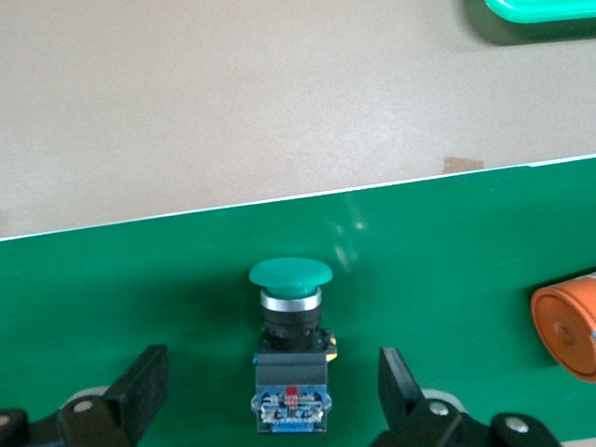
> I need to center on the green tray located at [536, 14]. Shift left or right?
Right.
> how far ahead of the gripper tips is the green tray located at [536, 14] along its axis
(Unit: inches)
~3.2 in.
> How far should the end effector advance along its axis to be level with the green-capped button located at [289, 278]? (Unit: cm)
~1.2 cm.
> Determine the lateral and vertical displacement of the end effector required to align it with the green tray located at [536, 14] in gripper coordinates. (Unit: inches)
6.3 in right / 7.3 in up.
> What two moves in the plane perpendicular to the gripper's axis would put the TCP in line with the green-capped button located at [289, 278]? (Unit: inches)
0.2 in right / 1.3 in up.
